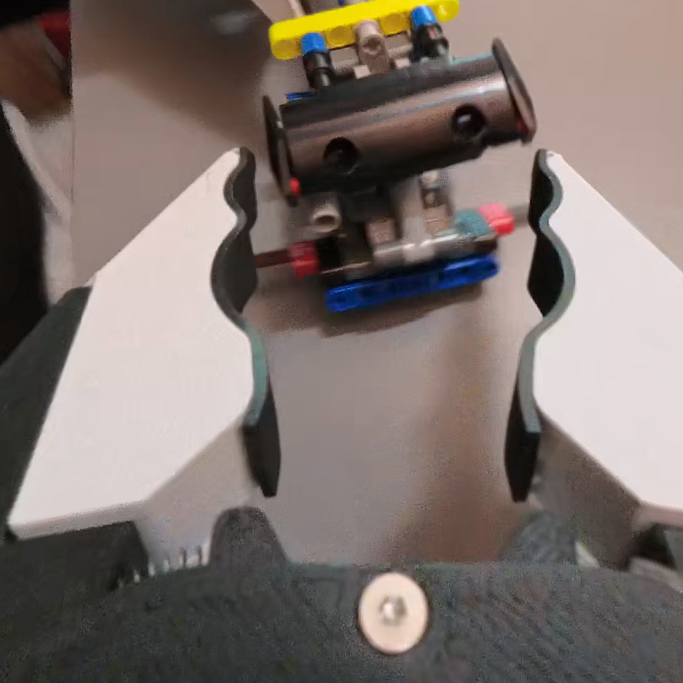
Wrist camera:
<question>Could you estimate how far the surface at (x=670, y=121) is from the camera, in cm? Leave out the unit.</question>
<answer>20</answer>
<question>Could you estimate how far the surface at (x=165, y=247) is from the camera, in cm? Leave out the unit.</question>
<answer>10</answer>
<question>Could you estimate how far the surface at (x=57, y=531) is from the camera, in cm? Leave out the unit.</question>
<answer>7</answer>
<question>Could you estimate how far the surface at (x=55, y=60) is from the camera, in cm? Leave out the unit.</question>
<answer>93</answer>
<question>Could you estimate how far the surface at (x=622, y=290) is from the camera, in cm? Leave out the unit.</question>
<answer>9</answer>
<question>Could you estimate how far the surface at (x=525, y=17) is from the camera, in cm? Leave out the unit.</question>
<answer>22</answer>
